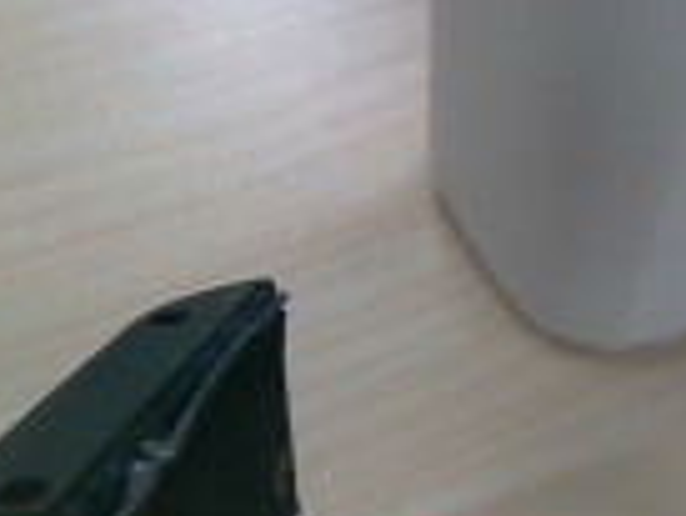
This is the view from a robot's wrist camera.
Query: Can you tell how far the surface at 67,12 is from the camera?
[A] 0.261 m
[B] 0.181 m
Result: [A] 0.261 m
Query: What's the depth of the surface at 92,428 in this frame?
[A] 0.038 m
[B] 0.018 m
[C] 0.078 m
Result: [C] 0.078 m
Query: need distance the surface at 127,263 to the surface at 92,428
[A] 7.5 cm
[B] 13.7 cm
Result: [B] 13.7 cm
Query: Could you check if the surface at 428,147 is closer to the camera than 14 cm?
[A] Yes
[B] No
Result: [B] No
